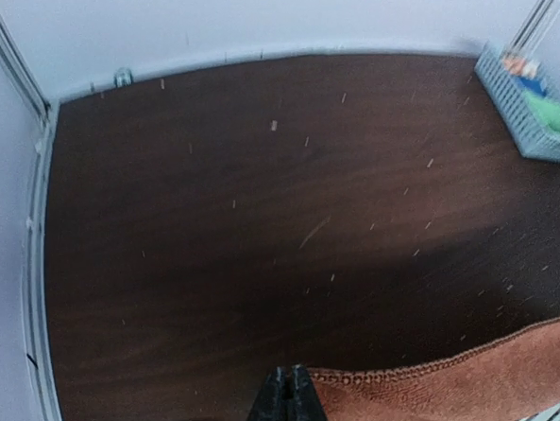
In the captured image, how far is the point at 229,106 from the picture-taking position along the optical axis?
1.583 ft

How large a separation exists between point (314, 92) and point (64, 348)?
1.745 feet

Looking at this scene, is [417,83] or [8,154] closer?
[8,154]

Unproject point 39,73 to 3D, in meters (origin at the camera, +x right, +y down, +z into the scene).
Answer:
(-0.444, -0.255, 0.434)

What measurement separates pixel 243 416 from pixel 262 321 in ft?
0.36

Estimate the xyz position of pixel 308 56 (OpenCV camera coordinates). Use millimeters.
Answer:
(54, -296, 561)

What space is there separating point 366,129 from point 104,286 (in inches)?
17.36

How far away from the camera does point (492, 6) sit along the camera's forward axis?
543 millimetres

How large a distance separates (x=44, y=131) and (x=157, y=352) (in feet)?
1.44

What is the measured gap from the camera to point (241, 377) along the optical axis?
0.31 m

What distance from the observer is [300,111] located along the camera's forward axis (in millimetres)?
489

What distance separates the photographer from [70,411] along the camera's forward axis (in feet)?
0.87

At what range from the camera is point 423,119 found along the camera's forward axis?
20.15 inches

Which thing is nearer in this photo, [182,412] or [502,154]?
[182,412]

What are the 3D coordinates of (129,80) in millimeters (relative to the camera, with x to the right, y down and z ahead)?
(-276, -239, 509)

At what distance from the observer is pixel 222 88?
0.50 metres

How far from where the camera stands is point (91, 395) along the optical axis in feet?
0.92

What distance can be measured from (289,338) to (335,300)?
7.0cm

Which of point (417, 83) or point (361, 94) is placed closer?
point (361, 94)

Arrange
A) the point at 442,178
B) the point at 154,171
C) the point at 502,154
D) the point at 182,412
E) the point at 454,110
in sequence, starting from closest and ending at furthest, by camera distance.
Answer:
the point at 182,412 < the point at 154,171 < the point at 442,178 < the point at 502,154 < the point at 454,110

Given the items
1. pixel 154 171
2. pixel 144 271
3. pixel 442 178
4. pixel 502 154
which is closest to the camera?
pixel 144 271

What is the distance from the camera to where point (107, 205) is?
15.32 inches

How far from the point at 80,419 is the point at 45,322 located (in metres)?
0.13
